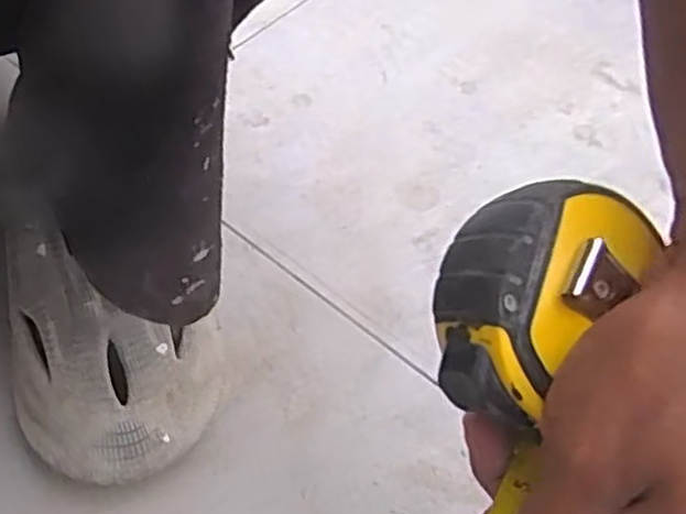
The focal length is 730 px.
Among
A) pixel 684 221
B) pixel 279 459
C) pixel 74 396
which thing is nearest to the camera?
pixel 684 221

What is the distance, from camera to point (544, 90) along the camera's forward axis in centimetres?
64.4

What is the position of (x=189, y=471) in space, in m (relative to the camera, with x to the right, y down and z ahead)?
(-0.082, 0.116, 0.378)

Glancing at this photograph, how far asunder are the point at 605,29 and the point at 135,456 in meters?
0.55

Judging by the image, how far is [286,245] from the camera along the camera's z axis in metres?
0.49

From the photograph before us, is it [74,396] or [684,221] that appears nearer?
[684,221]

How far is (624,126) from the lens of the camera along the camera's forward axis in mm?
634

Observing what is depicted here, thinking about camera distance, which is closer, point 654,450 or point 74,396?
point 654,450

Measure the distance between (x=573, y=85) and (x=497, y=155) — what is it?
0.11 m

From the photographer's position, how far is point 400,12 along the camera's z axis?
66.8cm

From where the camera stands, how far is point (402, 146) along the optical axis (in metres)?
0.57

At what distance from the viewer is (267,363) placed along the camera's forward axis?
43.0cm

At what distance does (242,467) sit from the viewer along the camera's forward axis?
38.7 centimetres

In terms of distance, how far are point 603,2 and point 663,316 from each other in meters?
0.56

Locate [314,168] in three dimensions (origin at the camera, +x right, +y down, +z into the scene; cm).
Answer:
(-2.5, -6.0, 53.6)

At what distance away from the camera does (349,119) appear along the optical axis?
1.889ft

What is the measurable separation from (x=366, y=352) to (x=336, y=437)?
0.198 feet

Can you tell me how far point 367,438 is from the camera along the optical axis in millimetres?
417

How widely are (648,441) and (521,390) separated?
38mm

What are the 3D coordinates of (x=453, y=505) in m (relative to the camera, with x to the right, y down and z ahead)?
(0.056, 0.136, 0.406)

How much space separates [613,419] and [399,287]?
276mm

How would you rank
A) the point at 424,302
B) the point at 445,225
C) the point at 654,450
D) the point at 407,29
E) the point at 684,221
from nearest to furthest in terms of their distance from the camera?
the point at 654,450 < the point at 684,221 < the point at 424,302 < the point at 445,225 < the point at 407,29
